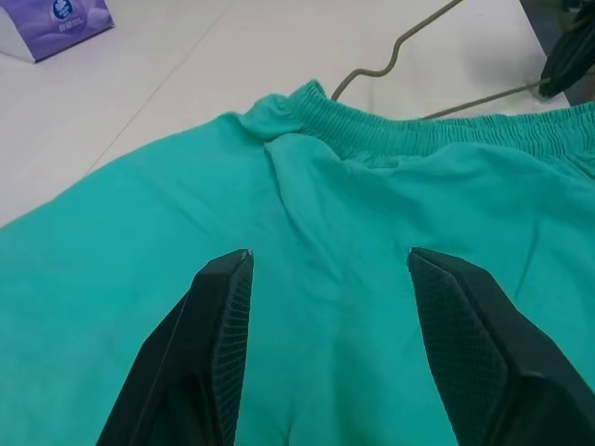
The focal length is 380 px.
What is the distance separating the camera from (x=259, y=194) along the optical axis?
236 millimetres

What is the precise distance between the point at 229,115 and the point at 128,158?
77 millimetres

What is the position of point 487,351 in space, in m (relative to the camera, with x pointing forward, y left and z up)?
(0.063, -0.032, -0.022)

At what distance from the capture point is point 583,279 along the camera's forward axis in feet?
0.607

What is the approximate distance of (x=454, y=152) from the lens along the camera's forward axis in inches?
8.15

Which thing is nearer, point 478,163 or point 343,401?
point 343,401

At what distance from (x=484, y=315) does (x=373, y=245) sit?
0.454 ft

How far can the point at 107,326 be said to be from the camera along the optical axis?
19.3 cm

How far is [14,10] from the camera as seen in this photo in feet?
1.412

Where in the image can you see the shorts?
(137, 245)

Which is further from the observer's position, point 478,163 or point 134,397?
point 478,163

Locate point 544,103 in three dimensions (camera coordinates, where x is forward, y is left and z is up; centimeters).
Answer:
(30.9, -20.2, 9.8)

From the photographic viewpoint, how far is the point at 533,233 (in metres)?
0.203

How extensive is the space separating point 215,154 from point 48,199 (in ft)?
0.418

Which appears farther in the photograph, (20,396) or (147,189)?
(147,189)

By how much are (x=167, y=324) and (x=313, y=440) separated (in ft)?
0.322

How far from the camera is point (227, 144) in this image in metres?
0.268

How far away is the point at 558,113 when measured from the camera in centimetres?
24.1
